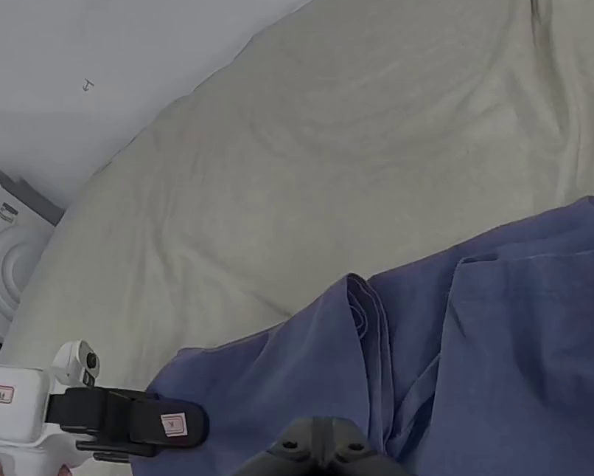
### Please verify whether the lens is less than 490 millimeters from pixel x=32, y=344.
No

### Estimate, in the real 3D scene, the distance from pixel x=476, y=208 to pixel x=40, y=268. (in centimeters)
136.5 centimeters

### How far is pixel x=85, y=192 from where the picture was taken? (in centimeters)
137.5 centimeters

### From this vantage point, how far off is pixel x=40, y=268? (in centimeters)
122.2 centimeters

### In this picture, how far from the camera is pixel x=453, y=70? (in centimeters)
37.2 centimeters

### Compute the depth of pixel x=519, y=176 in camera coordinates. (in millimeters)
262 millimeters

